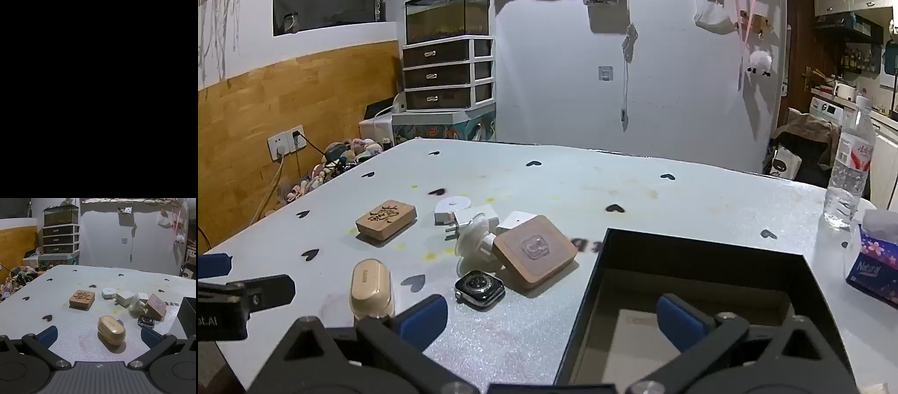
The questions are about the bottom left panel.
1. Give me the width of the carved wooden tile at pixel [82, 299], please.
2.9 inches
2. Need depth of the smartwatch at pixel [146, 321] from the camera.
12.1 inches
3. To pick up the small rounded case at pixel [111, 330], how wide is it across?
1.8 inches
